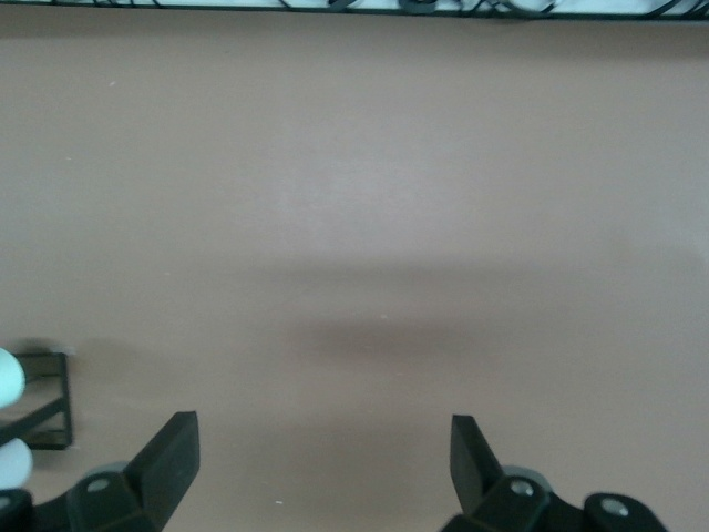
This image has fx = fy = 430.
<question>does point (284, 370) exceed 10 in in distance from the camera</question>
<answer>yes</answer>
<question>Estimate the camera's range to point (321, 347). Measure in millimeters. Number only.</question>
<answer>562</answer>
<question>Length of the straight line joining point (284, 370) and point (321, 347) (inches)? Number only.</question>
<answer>2.3</answer>
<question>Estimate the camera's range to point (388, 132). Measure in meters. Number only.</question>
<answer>0.532</answer>
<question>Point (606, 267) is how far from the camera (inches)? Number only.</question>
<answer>21.4</answer>
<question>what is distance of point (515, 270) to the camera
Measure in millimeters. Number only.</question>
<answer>547</answer>
